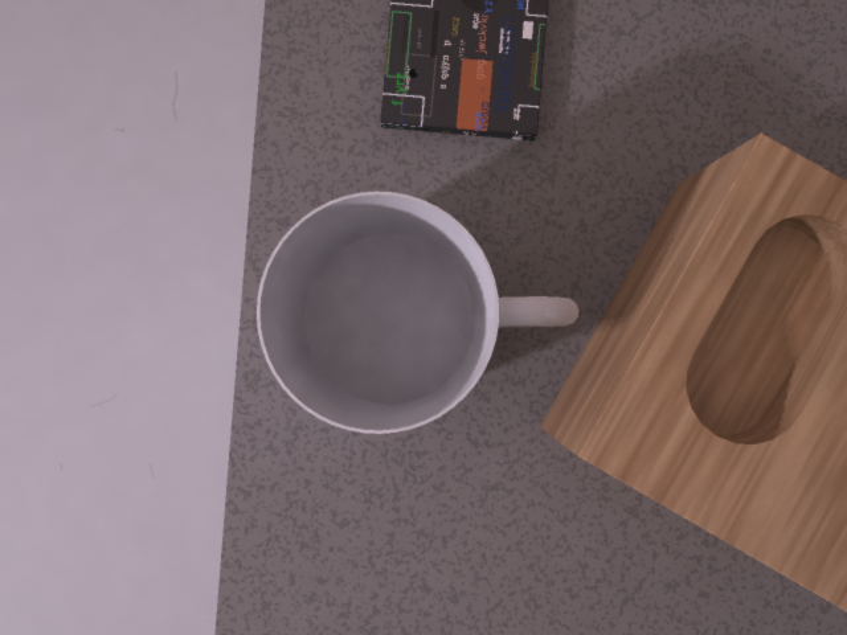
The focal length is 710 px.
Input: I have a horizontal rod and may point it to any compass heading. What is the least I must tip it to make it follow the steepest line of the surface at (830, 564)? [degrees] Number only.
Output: 0
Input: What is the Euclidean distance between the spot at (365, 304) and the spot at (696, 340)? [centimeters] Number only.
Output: 14
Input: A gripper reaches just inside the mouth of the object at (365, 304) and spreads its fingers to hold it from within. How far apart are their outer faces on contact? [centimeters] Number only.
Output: 8
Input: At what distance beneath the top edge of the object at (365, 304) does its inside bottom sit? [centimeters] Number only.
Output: 8
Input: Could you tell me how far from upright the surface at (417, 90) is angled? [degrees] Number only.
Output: 90
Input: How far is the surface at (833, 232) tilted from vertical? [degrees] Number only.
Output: 0
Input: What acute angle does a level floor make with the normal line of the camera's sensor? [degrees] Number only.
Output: 88
